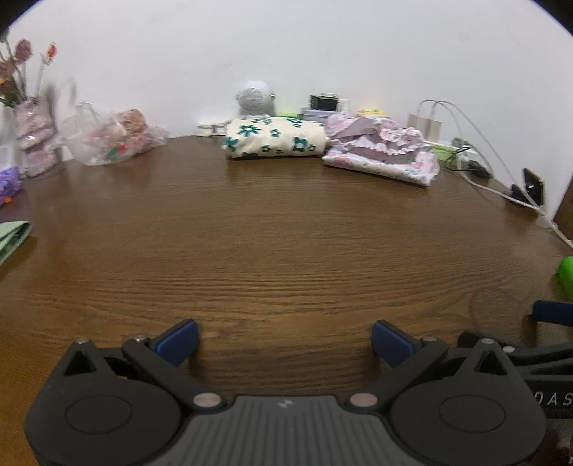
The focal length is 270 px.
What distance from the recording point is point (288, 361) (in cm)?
14.5

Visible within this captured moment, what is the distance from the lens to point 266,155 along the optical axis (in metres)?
0.407

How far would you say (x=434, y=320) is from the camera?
0.547ft

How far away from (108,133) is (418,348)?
0.614m

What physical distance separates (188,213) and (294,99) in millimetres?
458

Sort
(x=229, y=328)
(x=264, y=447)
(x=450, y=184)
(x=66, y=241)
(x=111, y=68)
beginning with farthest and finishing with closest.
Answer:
(x=111, y=68) → (x=450, y=184) → (x=66, y=241) → (x=229, y=328) → (x=264, y=447)

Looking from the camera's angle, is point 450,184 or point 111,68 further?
point 111,68

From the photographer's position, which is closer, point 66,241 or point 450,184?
point 66,241

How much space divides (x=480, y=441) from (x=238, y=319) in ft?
0.493

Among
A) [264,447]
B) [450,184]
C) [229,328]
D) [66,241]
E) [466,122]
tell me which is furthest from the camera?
[466,122]

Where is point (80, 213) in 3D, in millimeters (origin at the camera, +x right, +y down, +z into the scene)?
(-284, -64, 280)

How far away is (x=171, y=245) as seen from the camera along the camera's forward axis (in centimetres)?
22.7

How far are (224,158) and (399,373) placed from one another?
16.80 inches

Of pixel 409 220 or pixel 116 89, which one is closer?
pixel 409 220

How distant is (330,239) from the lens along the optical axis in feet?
0.783

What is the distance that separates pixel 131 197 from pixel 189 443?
0.349 metres

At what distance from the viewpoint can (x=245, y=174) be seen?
356mm

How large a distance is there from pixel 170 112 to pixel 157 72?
0.388ft

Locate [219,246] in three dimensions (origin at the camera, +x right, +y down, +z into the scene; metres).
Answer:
(-0.060, -0.012, 0.227)

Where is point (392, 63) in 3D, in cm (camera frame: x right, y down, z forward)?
(25.7, -48.4, 49.0)

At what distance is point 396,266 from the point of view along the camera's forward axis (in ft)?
0.696

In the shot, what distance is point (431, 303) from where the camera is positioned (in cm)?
18.0

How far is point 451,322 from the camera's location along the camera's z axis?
16.5 cm
